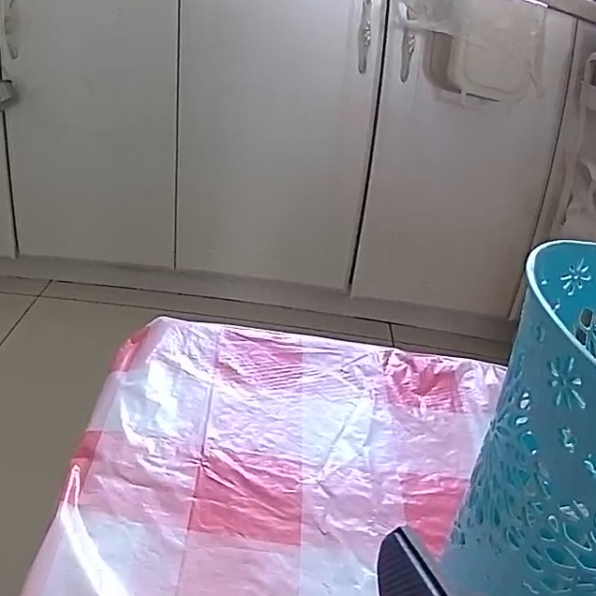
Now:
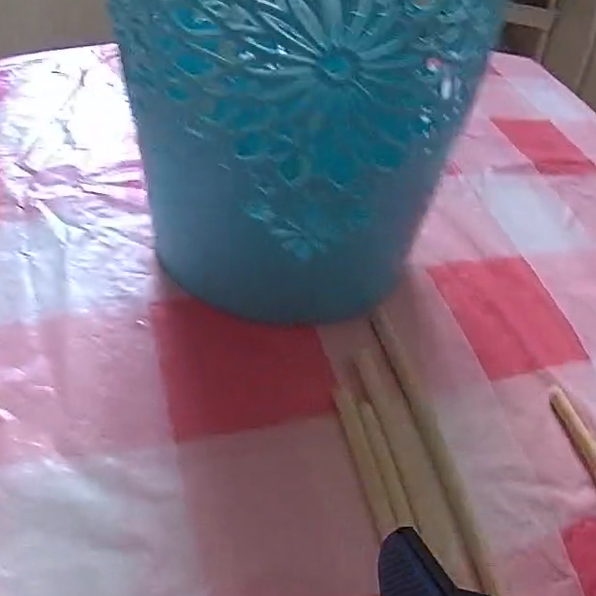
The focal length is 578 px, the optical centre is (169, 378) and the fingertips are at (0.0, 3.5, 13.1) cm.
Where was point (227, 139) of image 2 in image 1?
out of view
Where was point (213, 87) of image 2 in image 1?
[563, 574]
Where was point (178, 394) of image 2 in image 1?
out of view
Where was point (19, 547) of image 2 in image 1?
out of view
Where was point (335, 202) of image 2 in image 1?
out of view
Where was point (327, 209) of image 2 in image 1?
out of view
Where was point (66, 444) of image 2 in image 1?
out of view
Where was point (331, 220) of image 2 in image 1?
out of view
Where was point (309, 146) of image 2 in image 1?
out of view
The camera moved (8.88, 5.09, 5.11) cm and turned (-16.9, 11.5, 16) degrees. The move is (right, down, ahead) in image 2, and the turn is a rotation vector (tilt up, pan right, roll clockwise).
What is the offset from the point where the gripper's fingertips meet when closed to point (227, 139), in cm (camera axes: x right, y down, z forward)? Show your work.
Same point in image 1: out of view, so can't triangulate
Depth ~ 13.5 cm
Right of the camera ~ 1.5 cm
Down from the camera ~ -6.0 cm
Offset = (right, down, depth) - fingertips = (1.5, -6.0, 13.5) - (0.0, 3.5, 13.1) = (1.5, -9.5, 0.4) cm
Between the fingers? no
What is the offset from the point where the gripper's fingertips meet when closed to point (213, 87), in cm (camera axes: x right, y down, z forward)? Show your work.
Same point in image 1: (563, 574)
Lens distortion: too large to triangulate
Depth ~ 12.3 cm
Right of the camera ~ 1.0 cm
Down from the camera ~ -6.8 cm
Offset = (right, down, depth) - fingertips = (1.0, -6.8, 12.3) - (0.0, 3.5, 13.1) = (1.0, -10.3, -0.8) cm
Between the fingers? no
